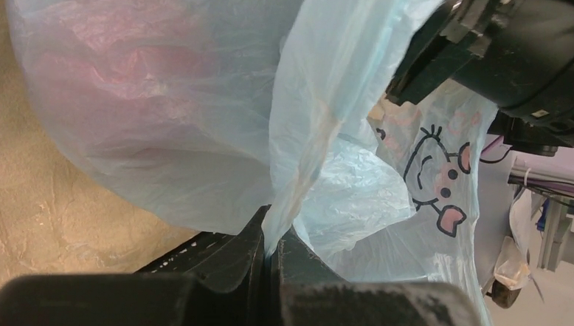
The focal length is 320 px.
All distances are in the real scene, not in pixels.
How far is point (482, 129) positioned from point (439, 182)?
0.04m

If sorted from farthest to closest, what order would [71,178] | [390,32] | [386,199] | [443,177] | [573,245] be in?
1. [573,245]
2. [443,177]
3. [71,178]
4. [386,199]
5. [390,32]

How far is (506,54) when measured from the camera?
0.12 metres

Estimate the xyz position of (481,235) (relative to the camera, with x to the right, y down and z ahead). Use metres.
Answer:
(0.405, 0.151, 0.651)

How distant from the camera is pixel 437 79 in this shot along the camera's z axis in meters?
0.13

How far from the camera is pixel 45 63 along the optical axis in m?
0.16

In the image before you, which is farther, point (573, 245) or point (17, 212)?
point (573, 245)

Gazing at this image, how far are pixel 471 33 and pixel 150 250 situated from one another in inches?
8.65

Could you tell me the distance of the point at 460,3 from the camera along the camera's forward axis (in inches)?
3.91

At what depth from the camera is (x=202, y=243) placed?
24.2 centimetres

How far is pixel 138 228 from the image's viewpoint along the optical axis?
0.21m

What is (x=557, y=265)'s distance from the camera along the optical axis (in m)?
1.14

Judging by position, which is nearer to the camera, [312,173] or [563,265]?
[312,173]

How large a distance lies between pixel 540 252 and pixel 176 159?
57.17 inches

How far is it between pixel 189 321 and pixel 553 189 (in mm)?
849

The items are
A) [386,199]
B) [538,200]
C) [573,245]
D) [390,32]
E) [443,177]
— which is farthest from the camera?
[573,245]

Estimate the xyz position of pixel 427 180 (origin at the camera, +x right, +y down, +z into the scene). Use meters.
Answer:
(0.095, 0.012, 0.212)

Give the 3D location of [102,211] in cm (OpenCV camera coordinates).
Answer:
(-11.4, 3.0, 19.5)

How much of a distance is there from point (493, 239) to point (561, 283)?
2054 mm

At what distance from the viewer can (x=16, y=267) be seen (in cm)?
17.3

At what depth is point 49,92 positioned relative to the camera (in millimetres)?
161

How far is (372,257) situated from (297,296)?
18.5 cm

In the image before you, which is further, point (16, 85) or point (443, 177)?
point (443, 177)
